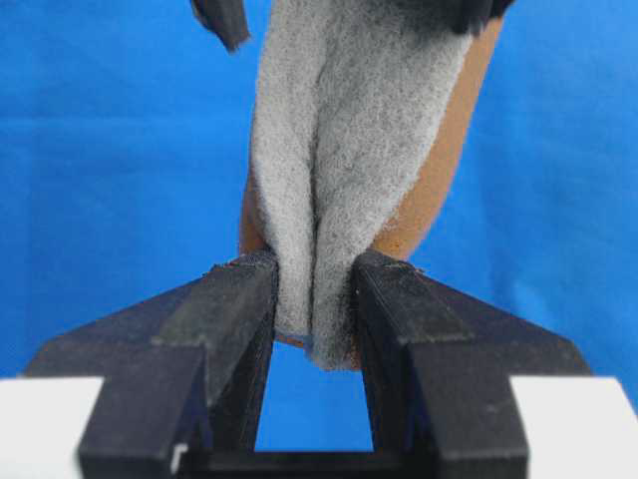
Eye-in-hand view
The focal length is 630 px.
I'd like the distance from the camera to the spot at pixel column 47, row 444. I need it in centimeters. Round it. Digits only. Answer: 6
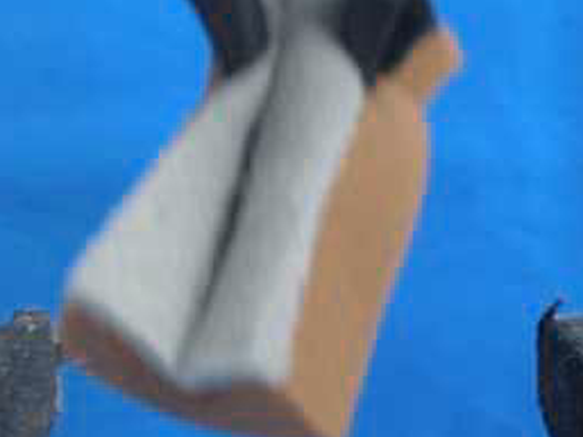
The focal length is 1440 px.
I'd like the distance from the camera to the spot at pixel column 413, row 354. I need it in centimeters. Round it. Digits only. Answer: 34
